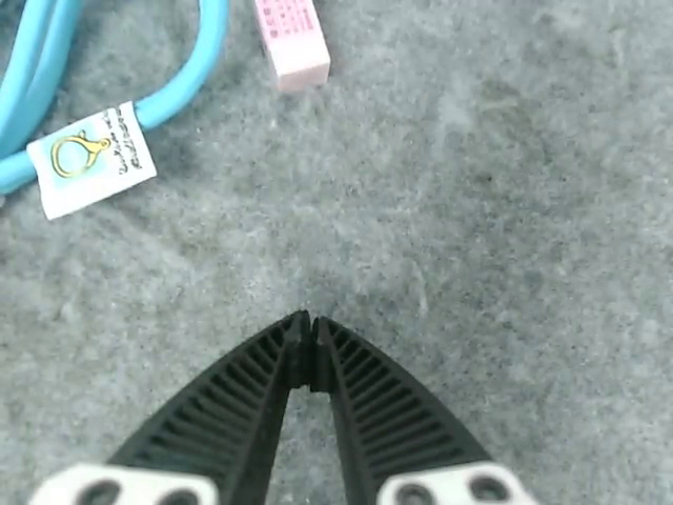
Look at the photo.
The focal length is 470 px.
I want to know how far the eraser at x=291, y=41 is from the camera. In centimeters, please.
The distance between the camera and the eraser at x=291, y=41 comes out to 13.2 centimeters.
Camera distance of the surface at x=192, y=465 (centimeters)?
The distance between the camera and the surface at x=192, y=465 comes out to 8.0 centimeters.
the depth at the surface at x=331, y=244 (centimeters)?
Seen from the camera, the surface at x=331, y=244 lies at a depth of 13.9 centimeters.
